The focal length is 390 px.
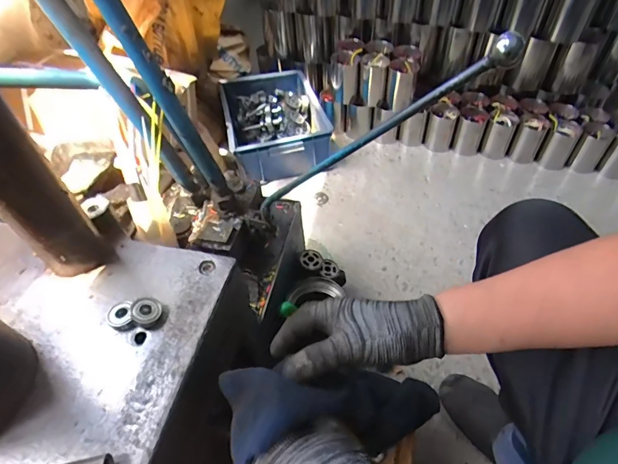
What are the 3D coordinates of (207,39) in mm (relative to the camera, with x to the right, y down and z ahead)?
(-271, -517, 1081)

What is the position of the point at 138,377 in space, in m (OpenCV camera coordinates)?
(-0.166, 0.142, 0.399)

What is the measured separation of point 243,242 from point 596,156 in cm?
107.5

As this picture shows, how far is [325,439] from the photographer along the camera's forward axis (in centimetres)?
31.0

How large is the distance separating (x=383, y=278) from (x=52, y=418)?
706mm

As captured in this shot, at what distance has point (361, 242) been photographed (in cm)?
101.3

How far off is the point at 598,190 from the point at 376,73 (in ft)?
2.454

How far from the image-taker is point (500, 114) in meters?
1.163

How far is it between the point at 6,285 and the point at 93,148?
1.009 feet

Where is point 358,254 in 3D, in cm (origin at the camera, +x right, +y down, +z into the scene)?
(12.6, 5.5, 98.4)

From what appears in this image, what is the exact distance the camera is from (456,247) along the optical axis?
99.3 centimetres

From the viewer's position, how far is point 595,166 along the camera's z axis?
1117 millimetres

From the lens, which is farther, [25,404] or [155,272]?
[155,272]

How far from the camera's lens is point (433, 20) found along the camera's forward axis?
111.5cm

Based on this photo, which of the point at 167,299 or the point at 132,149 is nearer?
the point at 167,299

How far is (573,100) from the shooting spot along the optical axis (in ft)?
3.767

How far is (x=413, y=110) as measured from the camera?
411mm

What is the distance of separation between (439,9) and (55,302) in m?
1.146

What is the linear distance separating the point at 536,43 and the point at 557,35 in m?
0.074

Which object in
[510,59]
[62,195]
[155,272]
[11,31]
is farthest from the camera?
[11,31]

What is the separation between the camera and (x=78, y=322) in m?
0.441

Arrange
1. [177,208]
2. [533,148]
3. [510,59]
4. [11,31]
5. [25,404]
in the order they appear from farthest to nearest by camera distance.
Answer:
[533,148] > [11,31] > [177,208] > [25,404] > [510,59]

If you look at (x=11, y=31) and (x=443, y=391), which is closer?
(x=443, y=391)
